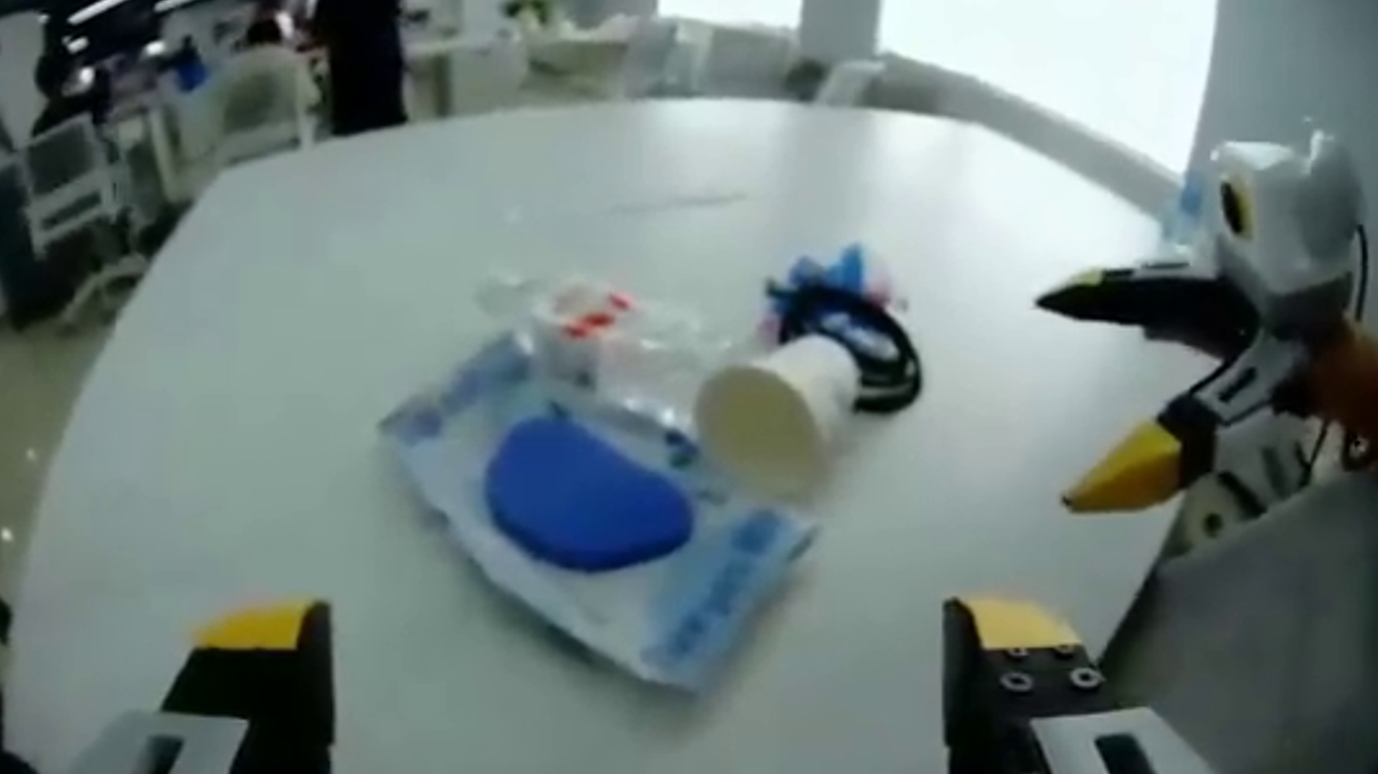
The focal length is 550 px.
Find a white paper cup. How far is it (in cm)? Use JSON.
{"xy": [770, 414], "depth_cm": 24.8}
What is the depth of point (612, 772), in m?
0.164
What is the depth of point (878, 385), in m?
0.335
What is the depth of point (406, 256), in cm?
47.1
